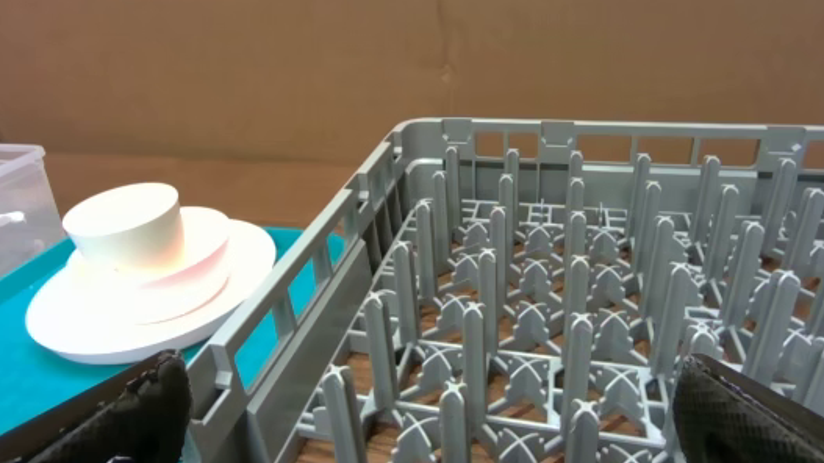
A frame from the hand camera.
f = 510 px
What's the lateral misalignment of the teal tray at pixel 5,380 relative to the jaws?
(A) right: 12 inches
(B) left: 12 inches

(B)

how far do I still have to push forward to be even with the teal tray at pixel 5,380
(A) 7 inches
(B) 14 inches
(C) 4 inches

(A)

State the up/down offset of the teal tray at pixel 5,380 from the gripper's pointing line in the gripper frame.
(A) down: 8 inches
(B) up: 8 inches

(A)

